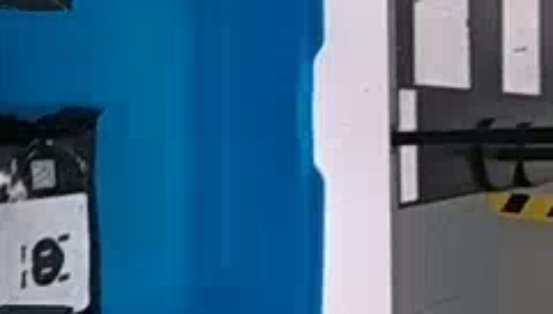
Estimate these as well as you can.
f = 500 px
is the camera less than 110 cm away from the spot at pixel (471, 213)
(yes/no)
no

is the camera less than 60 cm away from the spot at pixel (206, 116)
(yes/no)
yes

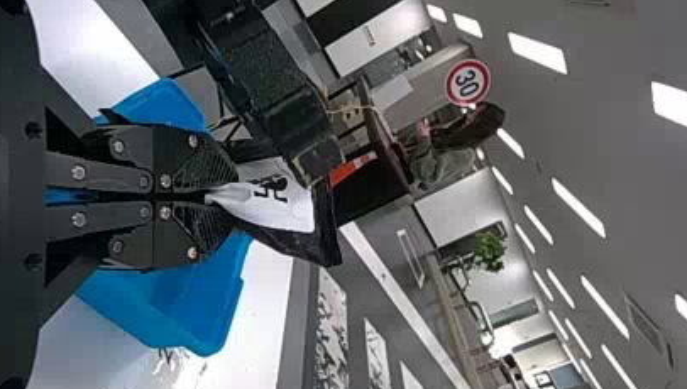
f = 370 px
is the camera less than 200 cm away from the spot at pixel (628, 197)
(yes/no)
no

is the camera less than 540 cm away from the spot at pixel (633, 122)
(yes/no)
yes

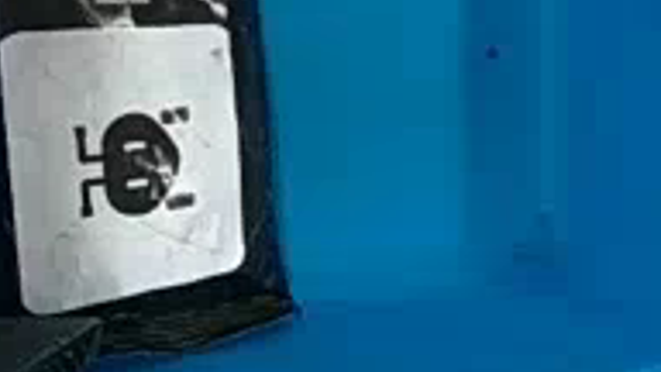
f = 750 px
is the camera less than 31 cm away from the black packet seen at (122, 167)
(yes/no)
yes

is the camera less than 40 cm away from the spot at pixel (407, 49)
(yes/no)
yes

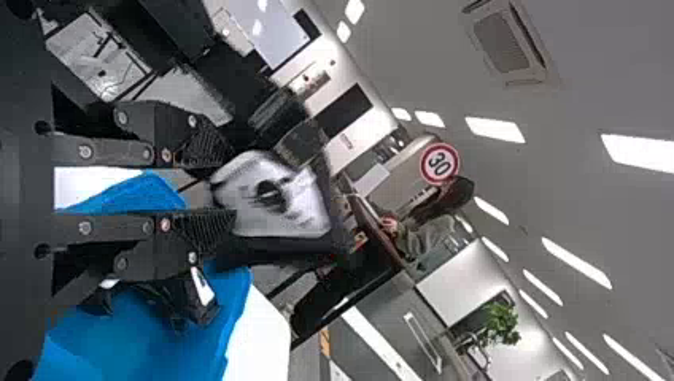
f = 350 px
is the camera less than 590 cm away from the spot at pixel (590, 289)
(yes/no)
yes

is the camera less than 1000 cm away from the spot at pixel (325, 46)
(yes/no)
yes

